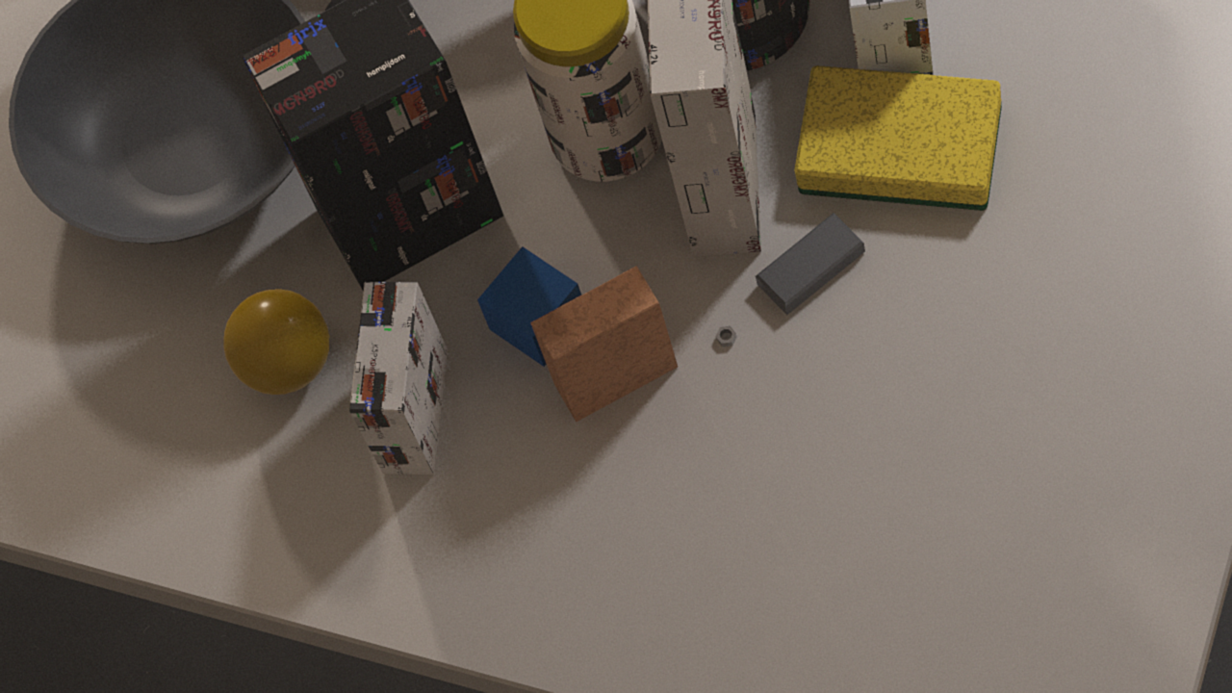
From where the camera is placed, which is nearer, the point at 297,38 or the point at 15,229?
the point at 297,38

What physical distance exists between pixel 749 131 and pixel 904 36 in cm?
9.8

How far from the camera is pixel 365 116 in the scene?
1.665 metres

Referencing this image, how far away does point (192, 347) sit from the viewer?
5.944 ft

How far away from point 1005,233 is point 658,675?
12.05 inches

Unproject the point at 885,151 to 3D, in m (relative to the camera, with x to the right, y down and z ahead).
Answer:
(0.145, -0.105, 1.773)

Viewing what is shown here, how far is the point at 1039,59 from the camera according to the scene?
181.3 centimetres

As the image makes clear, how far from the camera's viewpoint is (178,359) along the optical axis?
1.810 m

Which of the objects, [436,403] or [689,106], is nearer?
[689,106]

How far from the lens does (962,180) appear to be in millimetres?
1760

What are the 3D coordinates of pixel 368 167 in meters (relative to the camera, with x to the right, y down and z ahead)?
(-0.128, -0.092, 1.706)

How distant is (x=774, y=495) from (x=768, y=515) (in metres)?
0.012

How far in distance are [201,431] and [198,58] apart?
0.230m

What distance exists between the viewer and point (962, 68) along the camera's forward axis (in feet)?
5.963

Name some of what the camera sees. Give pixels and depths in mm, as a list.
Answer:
- box [376, 134]: 1684 mm
- block [525, 300]: 1752 mm

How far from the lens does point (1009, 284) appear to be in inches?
69.30

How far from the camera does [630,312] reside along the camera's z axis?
66.64 inches
